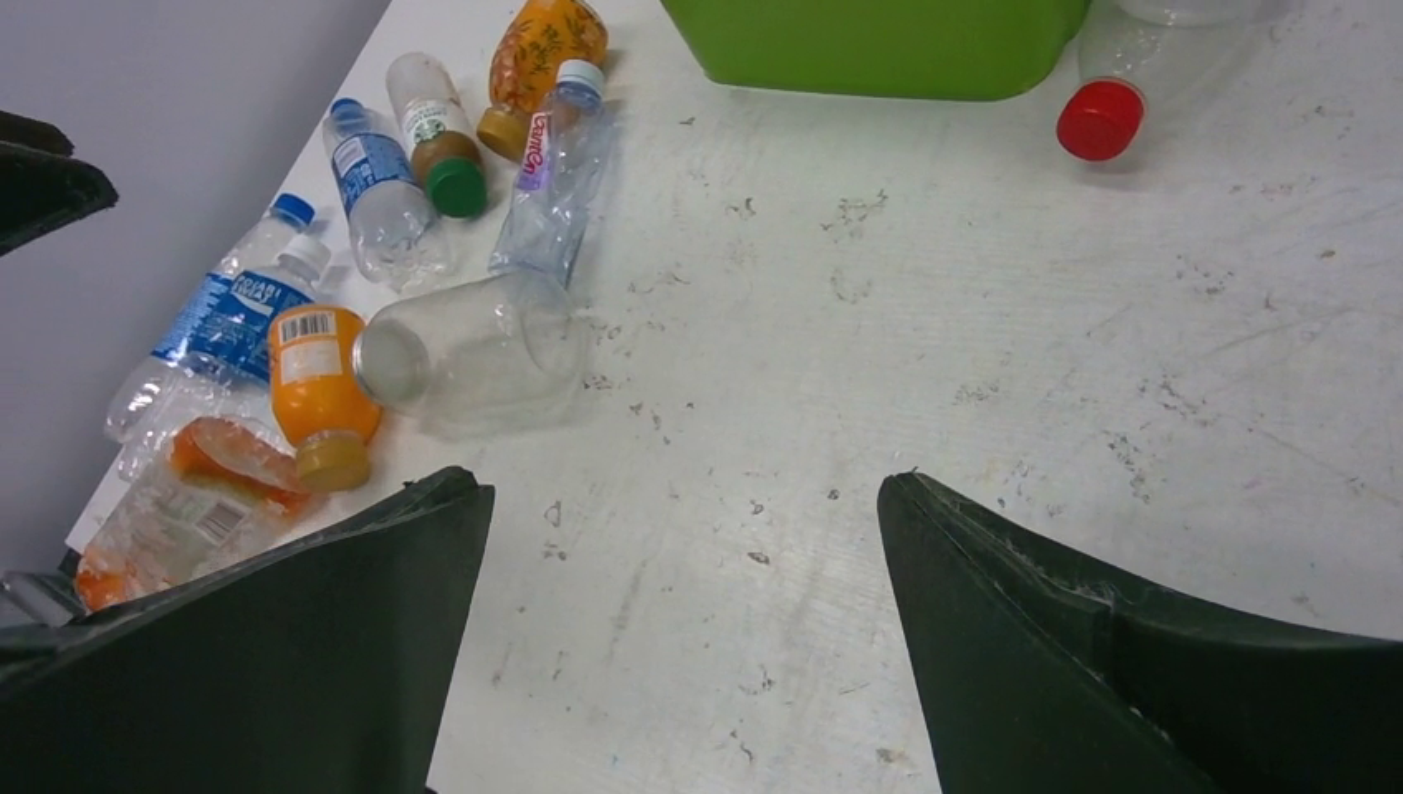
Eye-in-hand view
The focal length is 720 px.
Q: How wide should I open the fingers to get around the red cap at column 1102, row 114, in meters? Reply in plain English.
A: In reality, the red cap at column 1102, row 114 is 0.031 meters wide.
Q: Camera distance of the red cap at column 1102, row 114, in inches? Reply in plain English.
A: From where the picture was taken, the red cap at column 1102, row 114 is about 11.9 inches away.
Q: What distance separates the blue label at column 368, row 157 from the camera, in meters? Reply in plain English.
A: The depth of the blue label at column 368, row 157 is 0.531 meters.
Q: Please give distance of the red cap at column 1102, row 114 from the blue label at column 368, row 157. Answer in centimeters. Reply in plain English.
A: distance from the red cap at column 1102, row 114 to the blue label at column 368, row 157 is roughly 47.9 centimeters
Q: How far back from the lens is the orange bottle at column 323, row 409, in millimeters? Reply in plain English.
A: The range from the camera to the orange bottle at column 323, row 409 is 439 millimeters.
